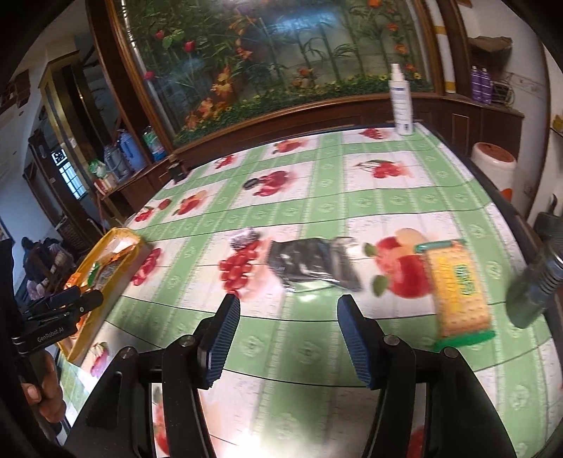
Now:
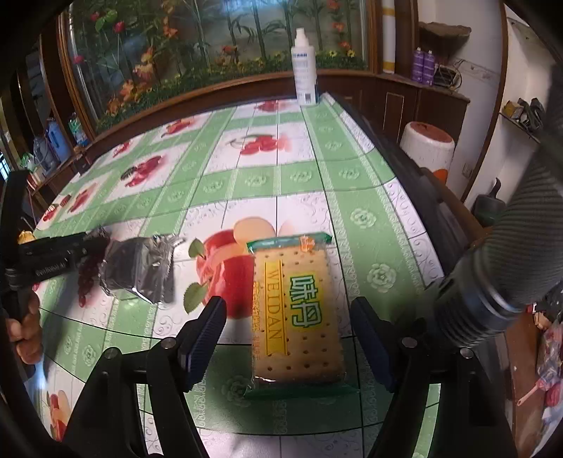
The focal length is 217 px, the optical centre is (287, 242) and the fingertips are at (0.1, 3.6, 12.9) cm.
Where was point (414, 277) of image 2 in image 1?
[511, 270]
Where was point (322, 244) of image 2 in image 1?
[464, 246]
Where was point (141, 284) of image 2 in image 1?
[339, 275]
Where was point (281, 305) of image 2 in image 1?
[453, 282]
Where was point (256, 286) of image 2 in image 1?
[436, 272]
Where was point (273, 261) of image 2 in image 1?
[442, 256]
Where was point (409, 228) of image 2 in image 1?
[505, 238]
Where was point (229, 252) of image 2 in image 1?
[399, 253]
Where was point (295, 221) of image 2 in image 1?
[436, 232]
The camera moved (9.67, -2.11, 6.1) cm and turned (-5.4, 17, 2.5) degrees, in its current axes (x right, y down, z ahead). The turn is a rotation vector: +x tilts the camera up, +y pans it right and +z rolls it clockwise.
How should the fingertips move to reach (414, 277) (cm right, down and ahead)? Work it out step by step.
Same point in image 1: (511, 270)
Lens distortion: too large to triangulate
Depth ≈ 13.8 cm
Right of the camera ≈ 9.3 cm
Down from the camera ≈ 2.5 cm
Offset = (right, down, depth) − fingertips = (9.3, 2.5, 13.8) − (0.1, 3.6, 12.9) = (9.2, -1.1, 0.9) cm
Between the fingers? no
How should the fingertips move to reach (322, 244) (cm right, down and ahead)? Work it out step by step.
Same point in image 1: (464, 246)
Lens distortion: too large to triangulate
Depth ≈ 14.1 cm
Right of the camera = (x − centre x) × depth ÷ focal length = (322 − 287) × 14.1 ÷ 217 = 2.3 cm
Down from the camera = (y − centre y) × depth ÷ focal length = (244 − 242) × 14.1 ÷ 217 = 0.1 cm
Offset = (right, down, depth) − fingertips = (2.3, 0.1, 14.1) − (0.1, 3.6, 12.9) = (2.2, -3.5, 1.2) cm
Between the fingers? no
